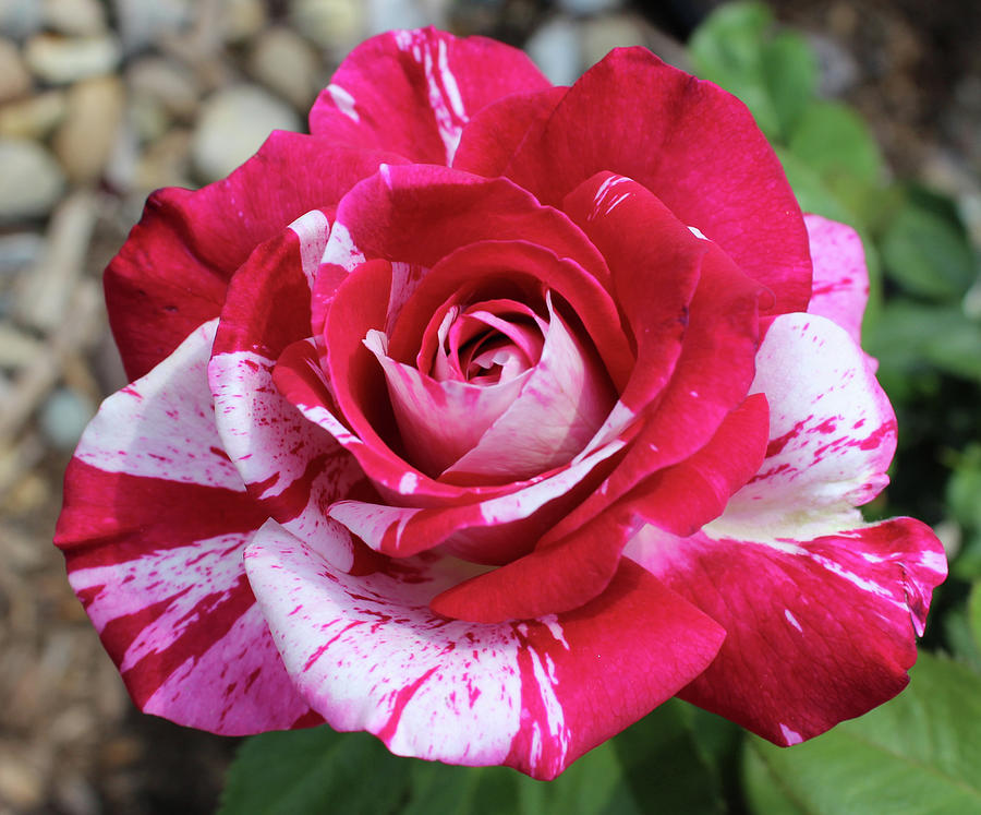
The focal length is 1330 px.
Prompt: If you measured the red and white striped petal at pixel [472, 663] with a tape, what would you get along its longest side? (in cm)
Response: 4.9 cm.

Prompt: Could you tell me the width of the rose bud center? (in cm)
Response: 2.7 cm.

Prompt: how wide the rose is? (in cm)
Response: 9.8 cm.

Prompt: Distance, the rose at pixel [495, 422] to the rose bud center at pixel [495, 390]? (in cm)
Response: 0.4 cm.

